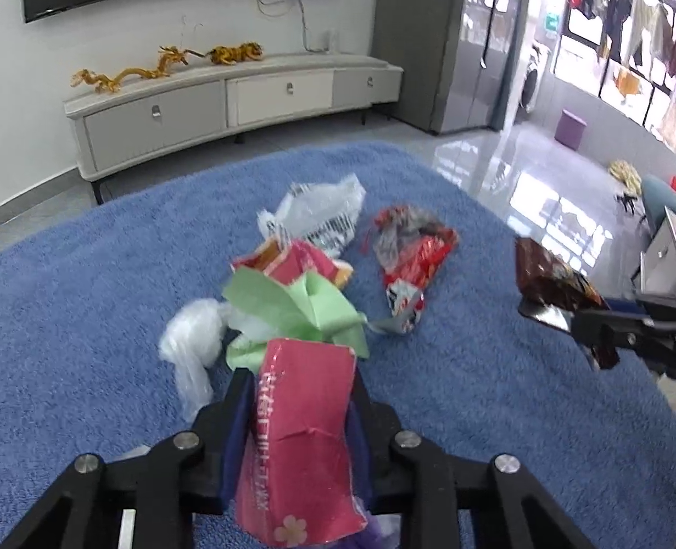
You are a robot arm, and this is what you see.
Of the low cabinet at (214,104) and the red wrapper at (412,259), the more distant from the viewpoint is the low cabinet.
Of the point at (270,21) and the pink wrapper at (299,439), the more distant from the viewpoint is the point at (270,21).
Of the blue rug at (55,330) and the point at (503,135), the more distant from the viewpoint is the point at (503,135).
